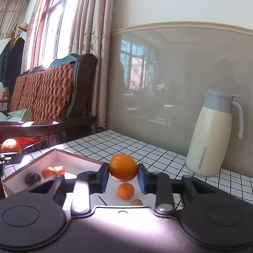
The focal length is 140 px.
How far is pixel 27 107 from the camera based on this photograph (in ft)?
3.332

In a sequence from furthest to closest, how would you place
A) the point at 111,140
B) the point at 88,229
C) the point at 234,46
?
1. the point at 111,140
2. the point at 234,46
3. the point at 88,229

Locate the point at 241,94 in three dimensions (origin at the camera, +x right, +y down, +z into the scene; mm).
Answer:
(420, -120, 399)

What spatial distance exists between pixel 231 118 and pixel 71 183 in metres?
0.455

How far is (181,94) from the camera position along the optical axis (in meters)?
0.547

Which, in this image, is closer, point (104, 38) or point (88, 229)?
point (88, 229)

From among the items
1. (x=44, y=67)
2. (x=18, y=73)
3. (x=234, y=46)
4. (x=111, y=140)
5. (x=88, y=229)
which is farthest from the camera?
(x=18, y=73)

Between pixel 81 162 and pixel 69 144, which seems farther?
pixel 69 144

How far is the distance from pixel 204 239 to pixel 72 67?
79.7cm

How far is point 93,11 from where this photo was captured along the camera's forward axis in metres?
0.658

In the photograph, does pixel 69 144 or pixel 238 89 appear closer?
pixel 238 89

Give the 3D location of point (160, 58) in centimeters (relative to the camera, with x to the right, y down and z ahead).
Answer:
(15.0, -29.7, 57.0)

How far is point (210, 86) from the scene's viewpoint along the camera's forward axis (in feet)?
1.548

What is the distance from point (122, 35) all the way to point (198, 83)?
0.459 metres

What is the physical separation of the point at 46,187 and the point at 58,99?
2.401 ft

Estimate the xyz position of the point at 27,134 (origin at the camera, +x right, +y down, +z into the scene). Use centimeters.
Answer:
(-37.6, 2.9, 46.3)

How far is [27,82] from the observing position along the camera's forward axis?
115.4 centimetres

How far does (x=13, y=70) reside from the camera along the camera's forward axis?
156.8 cm

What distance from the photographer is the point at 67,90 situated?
26.63 inches

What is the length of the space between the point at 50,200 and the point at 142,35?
72.5 centimetres

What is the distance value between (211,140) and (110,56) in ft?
2.104

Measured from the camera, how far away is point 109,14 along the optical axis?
0.625 m

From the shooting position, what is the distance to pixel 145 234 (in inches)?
1.63
